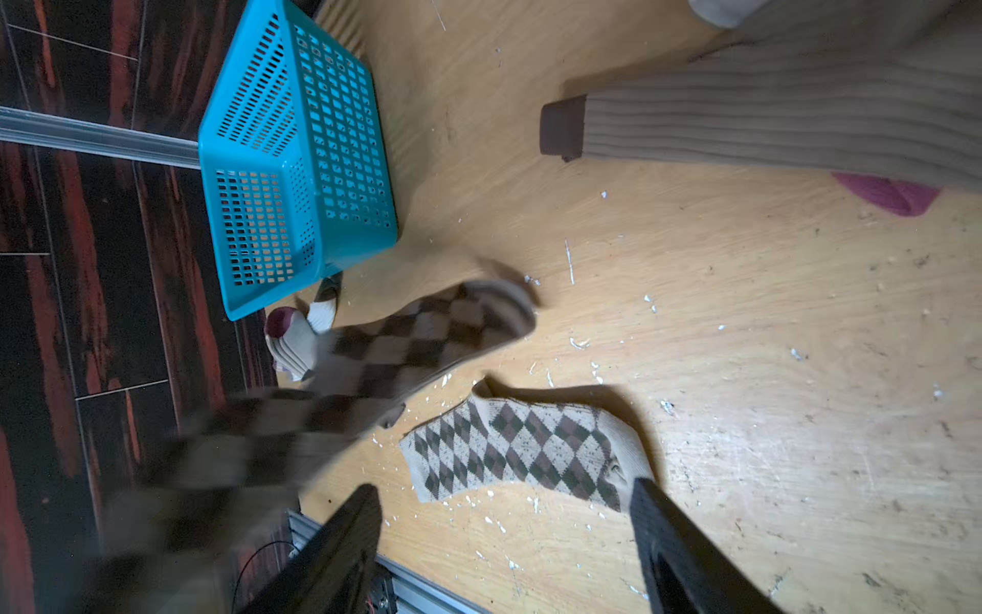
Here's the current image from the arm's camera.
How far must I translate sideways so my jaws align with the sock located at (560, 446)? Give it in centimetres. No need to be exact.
5 centimetres to the right.
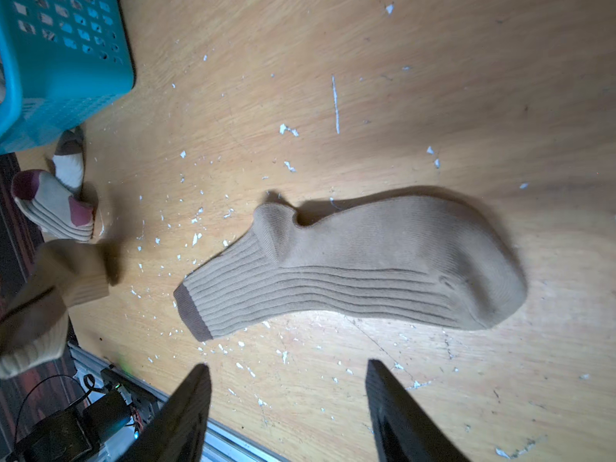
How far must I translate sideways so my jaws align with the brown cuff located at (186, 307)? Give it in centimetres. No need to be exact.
11 centimetres to the left.
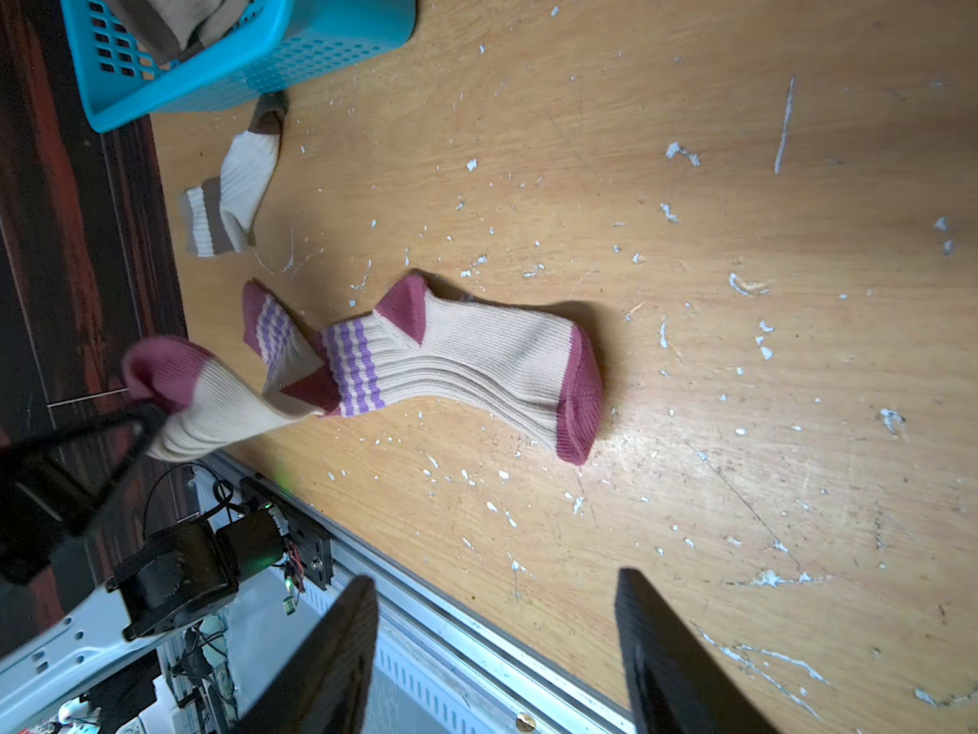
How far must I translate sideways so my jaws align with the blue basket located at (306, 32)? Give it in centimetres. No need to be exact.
9 centimetres to the left.
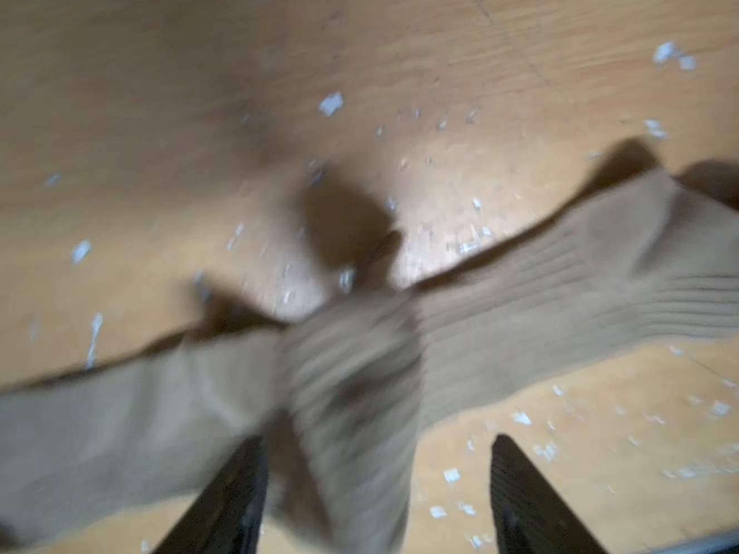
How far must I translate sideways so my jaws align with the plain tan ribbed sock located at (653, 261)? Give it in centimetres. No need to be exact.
13 centimetres to the right.
